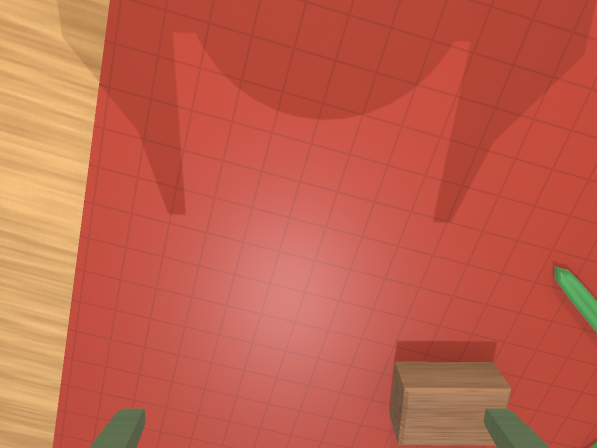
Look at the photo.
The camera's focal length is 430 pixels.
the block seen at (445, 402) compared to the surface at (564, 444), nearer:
the block seen at (445, 402)
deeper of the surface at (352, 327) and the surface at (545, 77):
the surface at (352, 327)
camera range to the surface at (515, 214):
154 millimetres
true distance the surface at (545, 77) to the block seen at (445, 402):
116 millimetres
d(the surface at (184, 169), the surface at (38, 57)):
56 millimetres
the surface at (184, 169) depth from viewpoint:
146 millimetres
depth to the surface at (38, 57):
133 millimetres
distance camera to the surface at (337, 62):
135 millimetres
